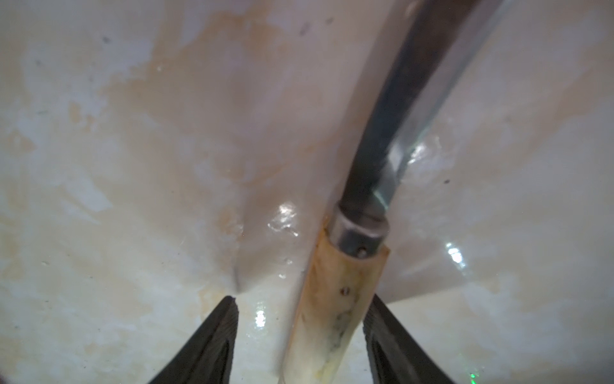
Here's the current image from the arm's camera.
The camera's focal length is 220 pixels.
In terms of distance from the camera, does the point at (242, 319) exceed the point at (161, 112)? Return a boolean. True
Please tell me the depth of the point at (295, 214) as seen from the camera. The point at (295, 214) sits about 8.0 centimeters away.
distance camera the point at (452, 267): Depth: 8.1 centimeters.
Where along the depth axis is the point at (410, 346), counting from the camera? Somewhere near 6.6 centimeters.
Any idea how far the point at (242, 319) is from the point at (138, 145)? It comes to 9.2 centimeters.
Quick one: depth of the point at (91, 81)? I'd estimate 6.6 centimeters.
